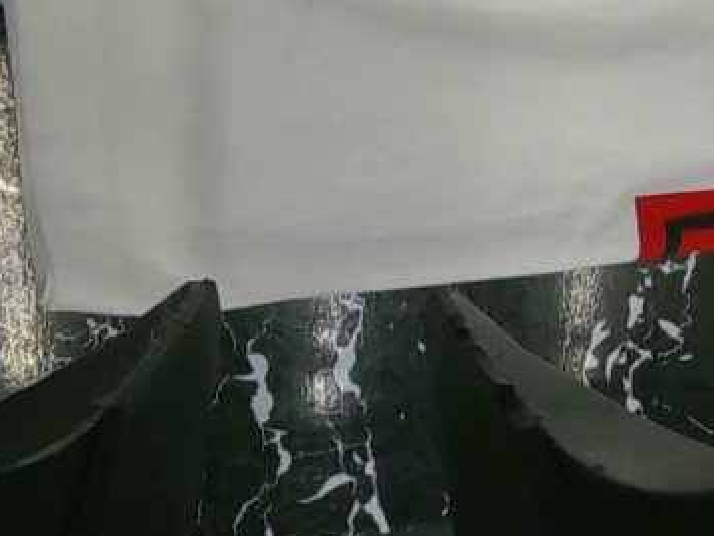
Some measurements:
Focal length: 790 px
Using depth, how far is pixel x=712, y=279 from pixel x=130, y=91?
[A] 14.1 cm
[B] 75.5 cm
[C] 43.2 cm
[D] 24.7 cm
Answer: [D] 24.7 cm
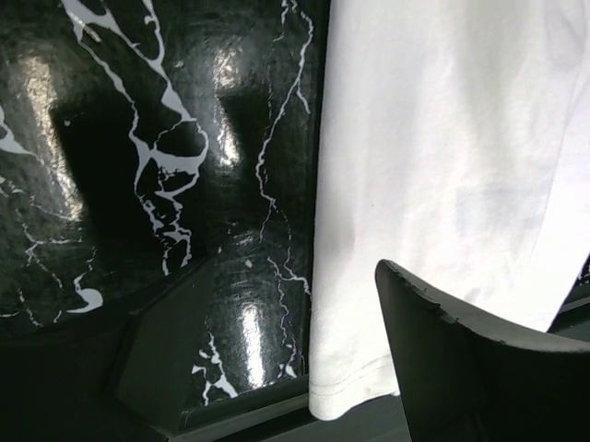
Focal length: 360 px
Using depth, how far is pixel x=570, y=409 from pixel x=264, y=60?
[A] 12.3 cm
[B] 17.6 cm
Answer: [A] 12.3 cm
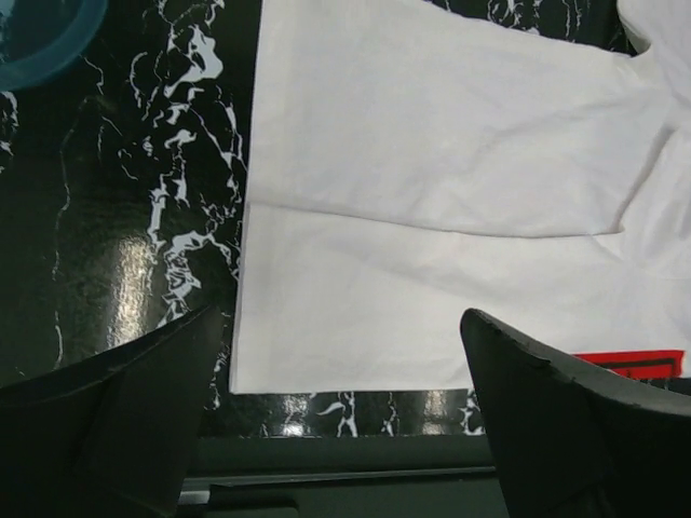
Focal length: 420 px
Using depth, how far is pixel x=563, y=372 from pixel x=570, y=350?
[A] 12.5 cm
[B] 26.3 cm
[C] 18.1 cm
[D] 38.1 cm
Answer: [D] 38.1 cm
